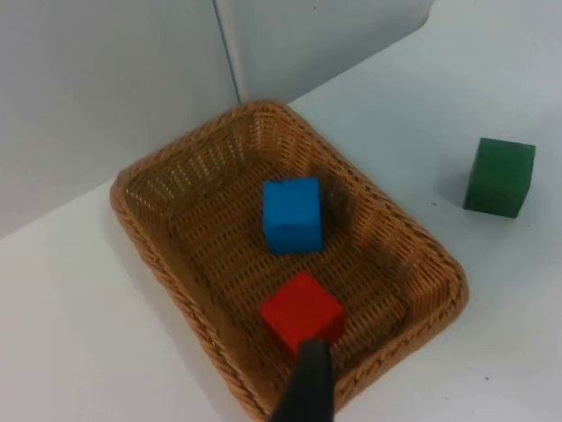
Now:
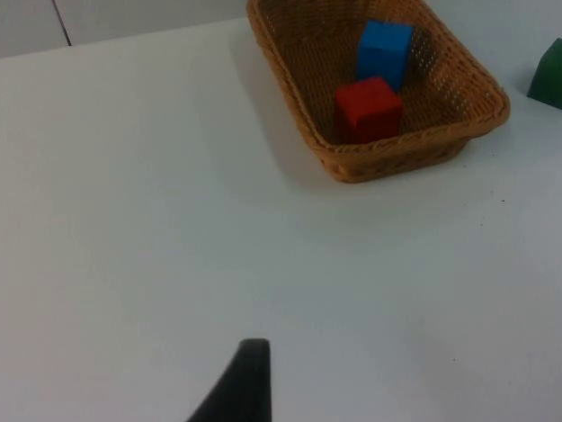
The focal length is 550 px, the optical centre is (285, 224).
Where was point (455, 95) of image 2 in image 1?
[392, 252]
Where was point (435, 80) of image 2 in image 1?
[361, 231]
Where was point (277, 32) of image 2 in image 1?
[158, 207]
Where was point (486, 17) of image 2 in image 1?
[383, 101]
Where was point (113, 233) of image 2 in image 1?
out of view
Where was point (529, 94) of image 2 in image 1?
[465, 207]
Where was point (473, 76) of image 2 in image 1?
[407, 235]
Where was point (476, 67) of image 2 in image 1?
[408, 225]
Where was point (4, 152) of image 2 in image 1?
out of view
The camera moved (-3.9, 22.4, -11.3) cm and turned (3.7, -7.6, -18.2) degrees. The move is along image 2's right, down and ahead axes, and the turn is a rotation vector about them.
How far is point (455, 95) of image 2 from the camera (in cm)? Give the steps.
Same point in image 1: (392, 252)
Lens distortion: small
Without the rotation = (392, 252) rotated by (-3.7, 7.6, 18.2) degrees = (449, 334)
Disparity in y = 334 - 95 = 239 px
Pixels from centre = 334 - 224 = 110 px
Depth = (focal length * move down - pixels from centre * move ahead) / disparity = (550 * 22.4 - 110 * (-11.3)) / 239 = (12320 - (-1243)) / 239 = 13563 / 239 = 56.7 cm
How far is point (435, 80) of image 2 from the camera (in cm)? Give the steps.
Same point in image 1: (361, 231)
Lens distortion: small
Without the rotation = (361, 231) rotated by (-3.7, 7.6, 18.2) degrees = (425, 303)
Disparity in y = 303 - 80 = 223 px
Pixels from centre = 303 - 224 = 79 px
Depth = (focal length * move down - pixels from centre * move ahead) / disparity = (550 * 22.4 - 79 * (-11.3)) / 223 = (12320 - (-892.7)) / 223 = 13212.7 / 223 = 59.2 cm
